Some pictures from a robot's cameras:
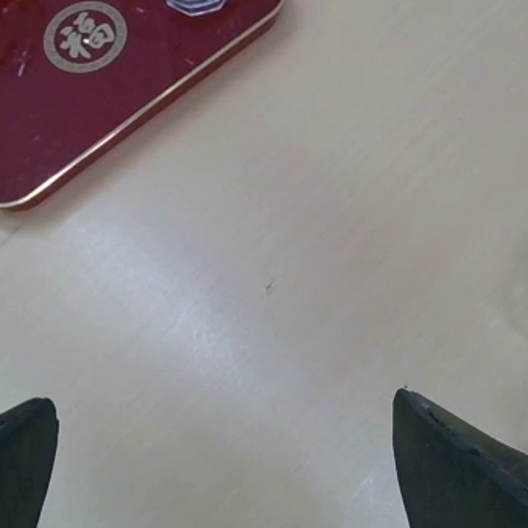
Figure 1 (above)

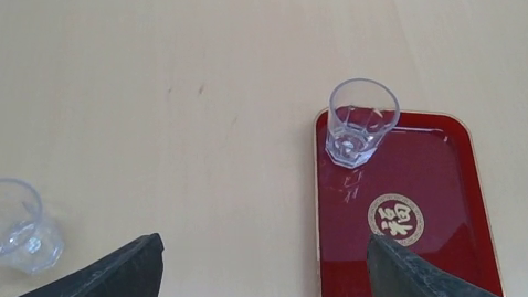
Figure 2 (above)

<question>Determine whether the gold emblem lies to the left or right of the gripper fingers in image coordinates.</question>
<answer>right</answer>
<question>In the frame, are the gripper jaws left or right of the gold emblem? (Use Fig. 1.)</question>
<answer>right</answer>
